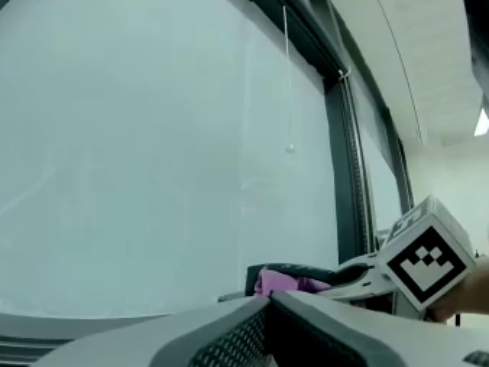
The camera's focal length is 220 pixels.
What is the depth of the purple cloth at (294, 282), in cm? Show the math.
True size ≈ 8.3 cm
Opposite edges: (256, 282), (323, 282)
Size in the image = 323 − 256 = 67 px
Distance = focal length × true size / size in the image = 220 × 8.3 / 67 = 27.3 cm
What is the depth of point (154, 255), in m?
0.226
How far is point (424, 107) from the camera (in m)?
2.065
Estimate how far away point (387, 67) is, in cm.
161.5
